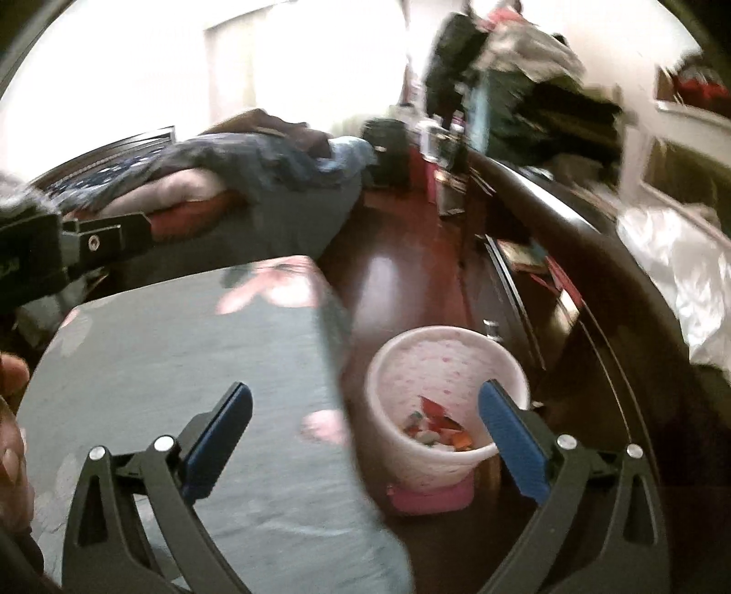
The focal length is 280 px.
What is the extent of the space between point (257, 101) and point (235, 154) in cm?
288.3

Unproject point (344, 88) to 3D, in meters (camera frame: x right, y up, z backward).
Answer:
(-0.233, 2.232, -2.290)

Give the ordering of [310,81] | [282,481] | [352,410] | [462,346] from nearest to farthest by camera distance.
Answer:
1. [282,481]
2. [462,346]
3. [352,410]
4. [310,81]

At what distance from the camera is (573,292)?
435mm

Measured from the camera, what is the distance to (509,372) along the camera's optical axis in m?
0.36

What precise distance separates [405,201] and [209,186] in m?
2.12

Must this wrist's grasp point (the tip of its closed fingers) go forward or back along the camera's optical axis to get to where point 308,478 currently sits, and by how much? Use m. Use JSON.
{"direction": "forward", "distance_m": 0.045}

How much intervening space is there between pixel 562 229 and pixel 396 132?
97.31 inches

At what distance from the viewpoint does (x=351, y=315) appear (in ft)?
3.84

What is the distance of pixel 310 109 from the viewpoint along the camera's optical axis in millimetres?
2451

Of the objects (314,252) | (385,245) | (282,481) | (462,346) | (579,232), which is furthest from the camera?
(385,245)

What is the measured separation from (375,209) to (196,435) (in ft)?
7.60

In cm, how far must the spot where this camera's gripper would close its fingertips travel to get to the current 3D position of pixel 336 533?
11.9

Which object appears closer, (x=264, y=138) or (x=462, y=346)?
(x=462, y=346)

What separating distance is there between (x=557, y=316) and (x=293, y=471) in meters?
0.61

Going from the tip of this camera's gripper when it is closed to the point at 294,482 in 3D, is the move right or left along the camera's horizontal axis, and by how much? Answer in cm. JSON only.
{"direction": "left", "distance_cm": 5.4}

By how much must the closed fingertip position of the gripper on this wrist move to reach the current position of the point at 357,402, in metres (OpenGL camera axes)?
(-0.028, -0.269, -0.704)

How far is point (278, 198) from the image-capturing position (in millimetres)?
770

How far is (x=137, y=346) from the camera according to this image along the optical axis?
28.3 cm

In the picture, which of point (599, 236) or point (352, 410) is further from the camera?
point (352, 410)

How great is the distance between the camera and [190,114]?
2190 mm

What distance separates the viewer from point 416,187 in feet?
8.58

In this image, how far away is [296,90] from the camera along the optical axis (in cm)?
232.0

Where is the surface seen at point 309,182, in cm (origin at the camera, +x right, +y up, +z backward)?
(-20.5, 43.3, -93.1)

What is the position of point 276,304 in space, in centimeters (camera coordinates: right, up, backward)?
(-11.7, -0.1, -35.2)

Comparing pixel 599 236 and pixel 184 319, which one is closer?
pixel 599 236

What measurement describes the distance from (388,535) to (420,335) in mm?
301
